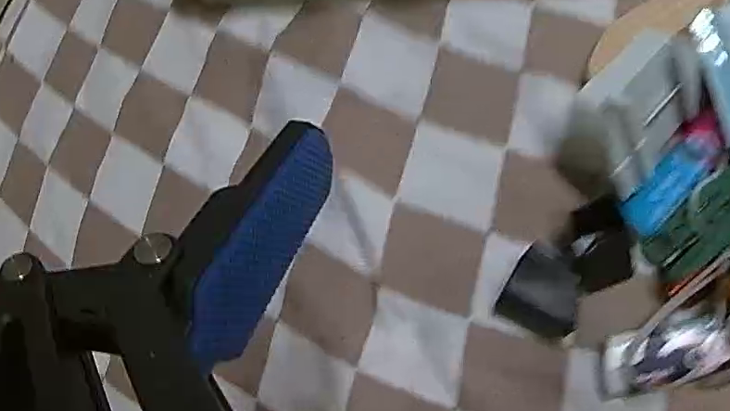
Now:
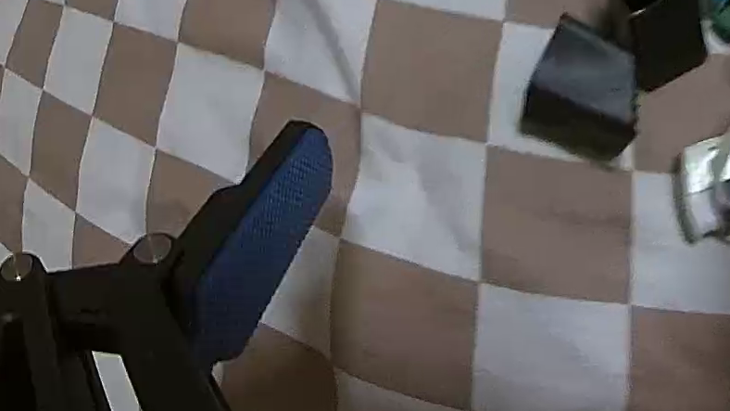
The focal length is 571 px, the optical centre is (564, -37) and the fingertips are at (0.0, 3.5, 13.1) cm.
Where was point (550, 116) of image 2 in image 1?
[516, 306]
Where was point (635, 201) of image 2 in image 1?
[570, 368]
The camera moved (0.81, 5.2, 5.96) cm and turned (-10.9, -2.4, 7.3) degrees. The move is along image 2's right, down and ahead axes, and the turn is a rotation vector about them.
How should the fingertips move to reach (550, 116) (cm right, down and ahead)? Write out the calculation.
In image 1: (516, 306)
Lens distortion: too large to triangulate
Depth by eye ≈ 14.3 cm
Right of the camera = (x - centre x) * depth / focal length = (550 - 564) * 14.3 / 571 = -0.4 cm
Down from the camera = (y - centre y) * depth / focal length = (116 - (-37)) * 14.3 / 571 = 3.8 cm
From the fingertips = (right, down, depth) - fingertips = (-0.4, 3.8, 14.3) - (0.0, 3.5, 13.1) = (-0.4, 0.3, 1.2) cm
If I closed now, would that point be between the fingertips? maybe
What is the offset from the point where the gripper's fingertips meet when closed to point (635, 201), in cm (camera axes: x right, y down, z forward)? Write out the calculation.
In image 1: (570, 368)
Lens distortion: too large to triangulate
Depth by eye ≈ 14.4 cm
Right of the camera ≈ 1.9 cm
Down from the camera ≈ 6.4 cm
From the fingertips = (right, down, depth) - fingertips = (1.9, 6.4, 14.4) - (0.0, 3.5, 13.1) = (1.9, 2.9, 1.3) cm
If I closed now, would that point be between the fingertips? no
